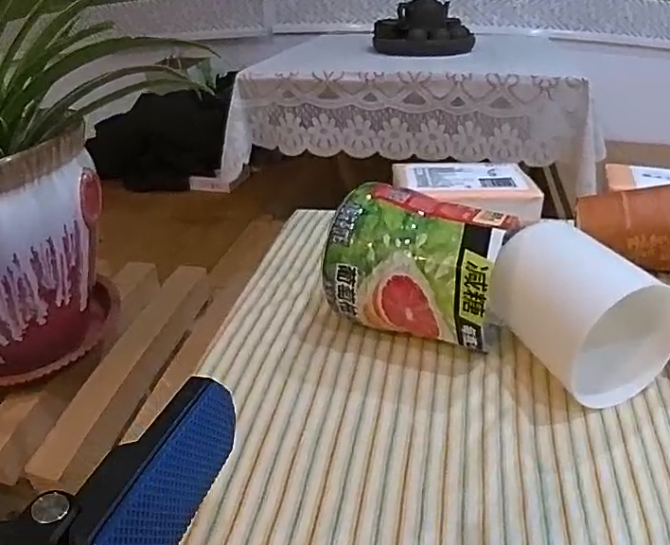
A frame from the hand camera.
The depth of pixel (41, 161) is 12.1 inches.
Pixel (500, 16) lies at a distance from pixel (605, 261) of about 61.1 inches.
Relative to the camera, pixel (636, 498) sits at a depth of 8.8 inches.
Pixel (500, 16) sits 62.1 inches from the camera.
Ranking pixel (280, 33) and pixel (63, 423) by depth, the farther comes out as pixel (280, 33).
